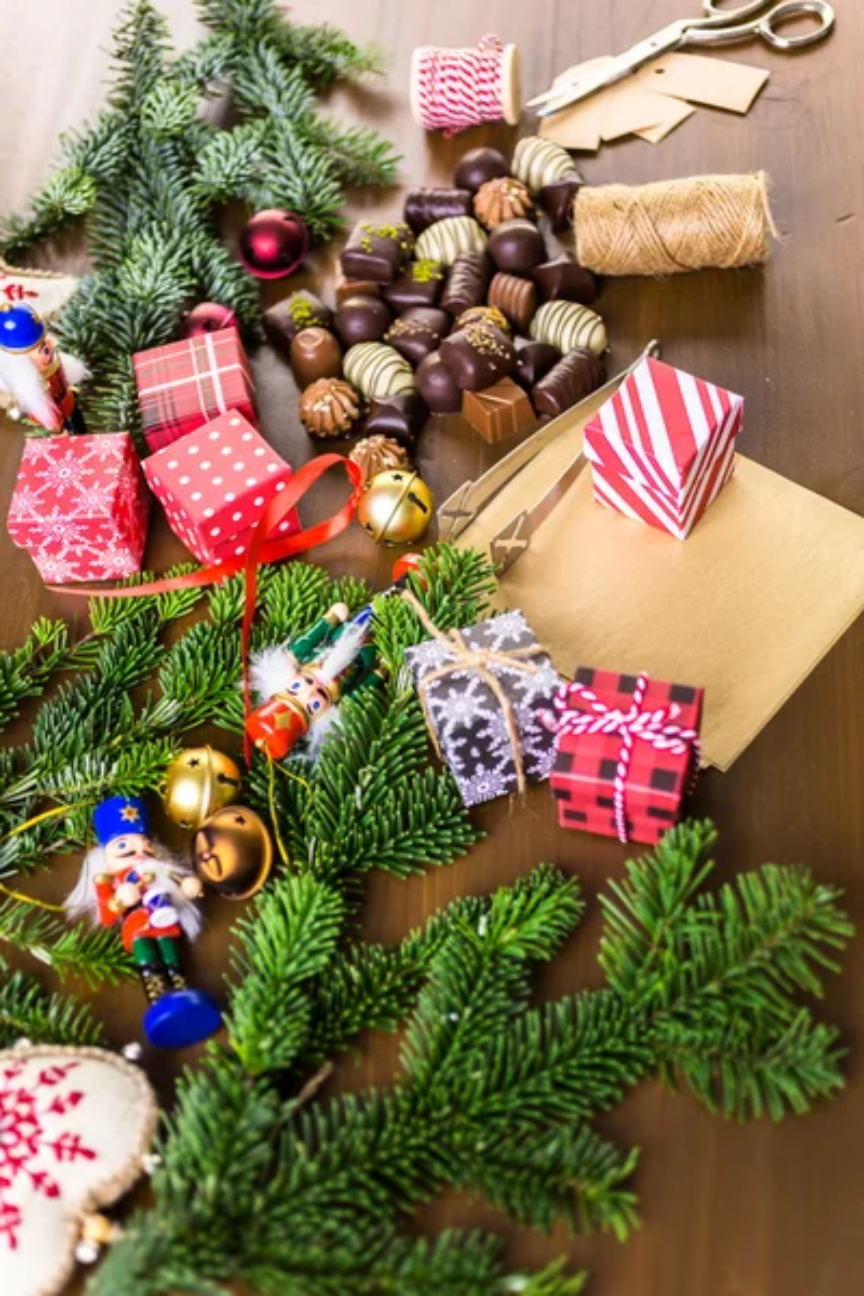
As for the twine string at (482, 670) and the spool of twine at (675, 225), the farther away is the spool of twine.
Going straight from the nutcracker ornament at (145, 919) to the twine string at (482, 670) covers 185 mm.
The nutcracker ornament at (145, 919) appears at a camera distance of 910 mm.
